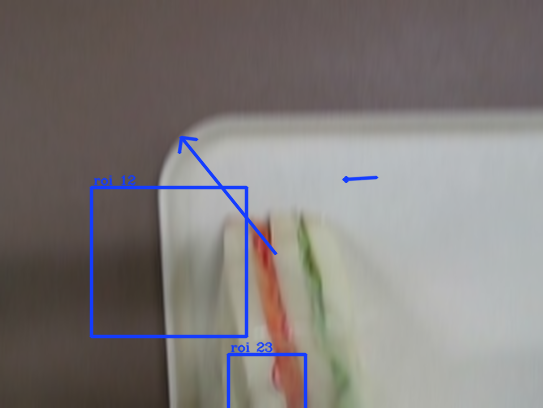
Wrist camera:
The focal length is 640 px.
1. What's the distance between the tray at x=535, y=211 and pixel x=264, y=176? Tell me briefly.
About 5.1 in apart.
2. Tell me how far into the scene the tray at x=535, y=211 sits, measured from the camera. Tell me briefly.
Around 11.5 in.
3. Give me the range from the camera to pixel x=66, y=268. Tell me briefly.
It's about 11.9 in away.
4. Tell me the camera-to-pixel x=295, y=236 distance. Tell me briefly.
Maybe 11.3 in.
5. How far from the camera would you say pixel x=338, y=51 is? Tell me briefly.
The depth is 11.6 in.
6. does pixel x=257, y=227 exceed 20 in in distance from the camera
nope
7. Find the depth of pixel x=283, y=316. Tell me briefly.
Roughly 10.2 in.
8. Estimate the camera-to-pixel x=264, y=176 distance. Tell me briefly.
About 11.6 in.
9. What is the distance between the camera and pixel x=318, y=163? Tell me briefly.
Approximately 11.6 in.
